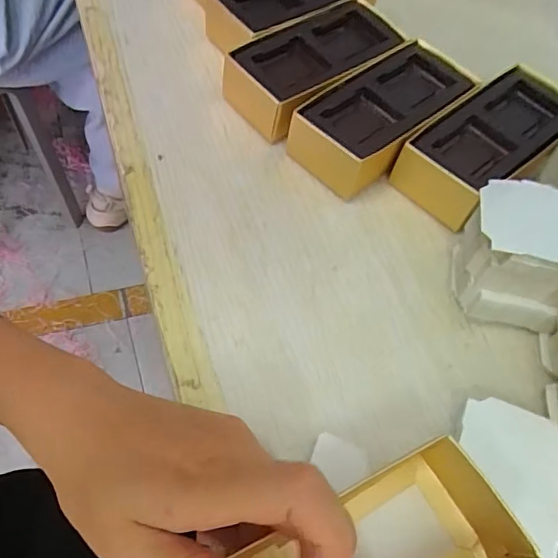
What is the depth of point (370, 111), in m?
0.300
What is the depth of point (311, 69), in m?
0.316
